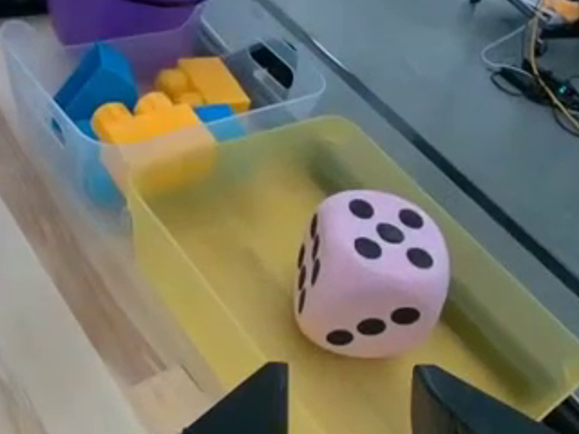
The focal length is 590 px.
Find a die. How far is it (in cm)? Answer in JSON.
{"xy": [371, 292], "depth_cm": 33.5}
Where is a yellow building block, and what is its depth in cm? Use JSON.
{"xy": [158, 156], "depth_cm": 36.0}
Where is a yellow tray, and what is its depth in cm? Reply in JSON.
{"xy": [218, 230], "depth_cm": 42.6}
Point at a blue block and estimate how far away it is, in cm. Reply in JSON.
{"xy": [102, 82], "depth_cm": 42.1}
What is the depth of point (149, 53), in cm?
46.3
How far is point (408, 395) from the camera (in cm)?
38.3
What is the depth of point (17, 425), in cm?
30.4
